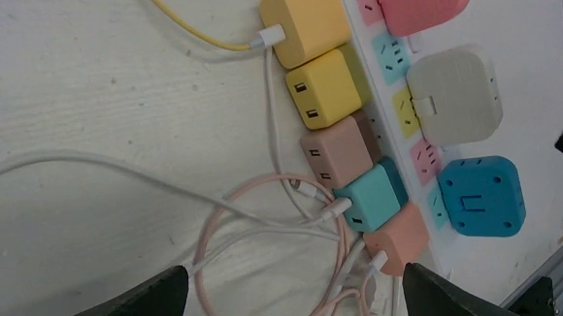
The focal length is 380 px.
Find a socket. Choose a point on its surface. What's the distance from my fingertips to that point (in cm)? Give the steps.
Where the fingertips would meet: pixel (295, 271), depth ~ 14.8 cm
Socket: pixel (391, 50), depth ~ 26.6 cm
Forward = object depth - fingertip depth = 26.6 - 14.8 = 11.8 cm
Right of the fingertips ~ 6.1 cm
Down from the fingertips ~ -13.6 cm
Distance = sqrt(forward**2 + right**2 + down**2) = sqrt(11.8**2 + 6.1**2 + (-13.6)**2) = 19.0 cm
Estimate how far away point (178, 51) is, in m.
0.208
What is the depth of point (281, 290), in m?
0.258
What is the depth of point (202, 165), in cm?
22.0
